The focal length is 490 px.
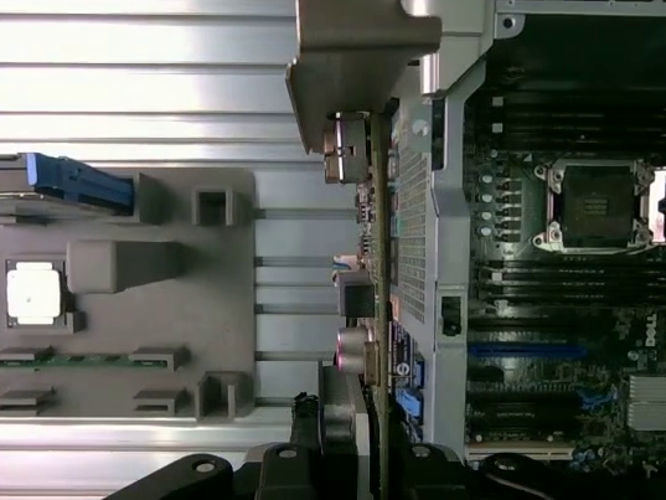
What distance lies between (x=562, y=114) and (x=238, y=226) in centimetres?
27.5

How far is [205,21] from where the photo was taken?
1.330ft

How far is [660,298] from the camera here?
0.396m

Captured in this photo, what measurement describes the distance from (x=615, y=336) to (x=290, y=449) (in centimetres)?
37.9

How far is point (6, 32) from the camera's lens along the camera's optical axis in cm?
40.4

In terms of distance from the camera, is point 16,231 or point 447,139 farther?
point 16,231

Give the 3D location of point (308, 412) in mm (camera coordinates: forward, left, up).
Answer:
(133, 7, -45)

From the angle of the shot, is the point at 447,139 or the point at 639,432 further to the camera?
the point at 639,432

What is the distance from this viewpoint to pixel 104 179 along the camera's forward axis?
0.320 metres

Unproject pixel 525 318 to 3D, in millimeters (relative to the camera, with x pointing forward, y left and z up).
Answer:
(395, -156, -55)

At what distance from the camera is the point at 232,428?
16.18 inches

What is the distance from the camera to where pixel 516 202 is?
392 mm

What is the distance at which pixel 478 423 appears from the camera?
1.299ft

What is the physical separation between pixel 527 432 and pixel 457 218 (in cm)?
24.7

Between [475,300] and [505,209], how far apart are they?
0.077m

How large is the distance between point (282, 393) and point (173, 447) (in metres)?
0.105

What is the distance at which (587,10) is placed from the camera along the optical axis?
0.245 m

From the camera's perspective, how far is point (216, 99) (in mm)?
407

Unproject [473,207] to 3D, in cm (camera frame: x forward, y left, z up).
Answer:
(39.4, -11.2, 3.4)

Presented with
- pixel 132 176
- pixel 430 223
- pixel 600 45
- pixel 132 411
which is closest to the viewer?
pixel 430 223

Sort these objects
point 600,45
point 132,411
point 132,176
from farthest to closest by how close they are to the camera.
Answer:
point 132,411 > point 132,176 > point 600,45

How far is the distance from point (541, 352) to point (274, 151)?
0.274 metres

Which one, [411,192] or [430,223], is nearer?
[430,223]
